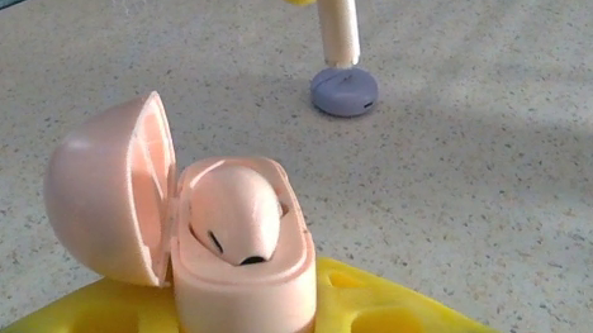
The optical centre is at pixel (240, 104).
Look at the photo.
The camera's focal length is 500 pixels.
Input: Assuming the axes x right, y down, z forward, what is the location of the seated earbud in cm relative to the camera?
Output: (-0.1, 1.3, 6.7)
